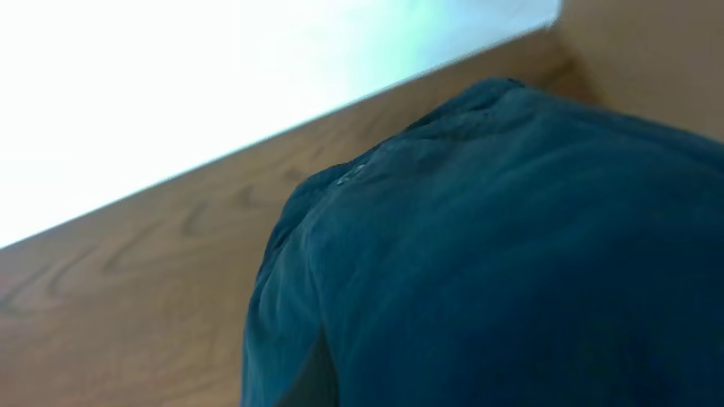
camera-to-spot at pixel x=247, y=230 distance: 0.493 m
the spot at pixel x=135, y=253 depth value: 0.531 m
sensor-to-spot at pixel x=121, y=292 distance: 0.515 m
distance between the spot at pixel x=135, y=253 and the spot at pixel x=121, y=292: 0.056 m
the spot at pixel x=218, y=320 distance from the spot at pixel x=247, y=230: 0.119 m
